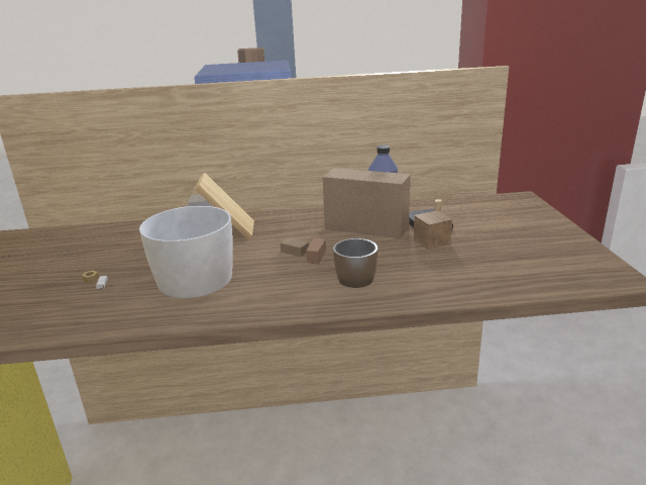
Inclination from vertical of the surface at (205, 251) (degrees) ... 3
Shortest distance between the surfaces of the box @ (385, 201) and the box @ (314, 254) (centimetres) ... 10.8
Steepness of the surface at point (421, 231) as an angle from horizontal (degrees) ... 90
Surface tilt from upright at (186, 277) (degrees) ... 7
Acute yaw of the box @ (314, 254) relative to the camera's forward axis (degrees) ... 15
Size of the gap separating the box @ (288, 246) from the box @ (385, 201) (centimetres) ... 11.8
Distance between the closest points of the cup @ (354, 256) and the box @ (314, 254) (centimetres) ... 6.0
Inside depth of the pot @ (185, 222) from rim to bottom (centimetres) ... 12.1
